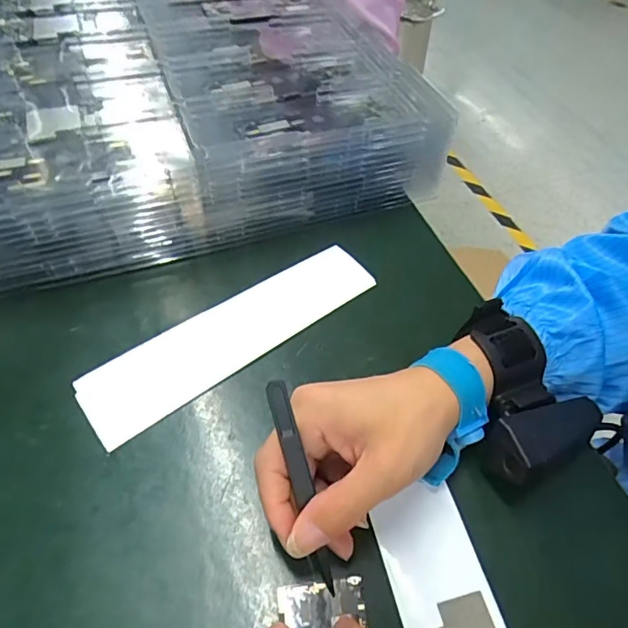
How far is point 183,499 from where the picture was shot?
281 millimetres

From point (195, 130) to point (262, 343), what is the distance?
17.5 cm

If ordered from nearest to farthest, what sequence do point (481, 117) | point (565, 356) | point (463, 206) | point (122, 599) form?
1. point (122, 599)
2. point (565, 356)
3. point (463, 206)
4. point (481, 117)

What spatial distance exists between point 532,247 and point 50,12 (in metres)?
1.315

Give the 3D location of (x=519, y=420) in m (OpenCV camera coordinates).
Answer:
(0.112, 0.058, 0.265)

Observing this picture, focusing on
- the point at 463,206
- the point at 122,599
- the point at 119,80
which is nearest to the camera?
the point at 122,599

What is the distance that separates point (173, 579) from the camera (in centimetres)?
25.4

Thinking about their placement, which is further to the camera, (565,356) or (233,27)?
(233,27)

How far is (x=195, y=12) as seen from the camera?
514mm

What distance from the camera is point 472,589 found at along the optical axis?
24.8cm

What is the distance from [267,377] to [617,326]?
0.711ft

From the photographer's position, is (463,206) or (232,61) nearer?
(232,61)

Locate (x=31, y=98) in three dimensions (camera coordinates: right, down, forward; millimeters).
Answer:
(-229, -175, 412)

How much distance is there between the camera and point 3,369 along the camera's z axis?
1.081 ft

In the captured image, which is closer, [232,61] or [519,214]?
[232,61]

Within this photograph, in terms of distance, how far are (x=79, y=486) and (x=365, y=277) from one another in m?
0.237

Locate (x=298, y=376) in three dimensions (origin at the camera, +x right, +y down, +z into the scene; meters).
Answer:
(-0.010, 0.042, 0.330)

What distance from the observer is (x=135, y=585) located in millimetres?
253

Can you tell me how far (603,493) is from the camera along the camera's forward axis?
28.4 centimetres

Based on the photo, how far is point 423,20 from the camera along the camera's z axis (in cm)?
144.8

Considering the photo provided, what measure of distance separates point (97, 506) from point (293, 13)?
1.635 ft

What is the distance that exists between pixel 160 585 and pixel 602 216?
1693mm

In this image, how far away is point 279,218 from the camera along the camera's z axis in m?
0.402
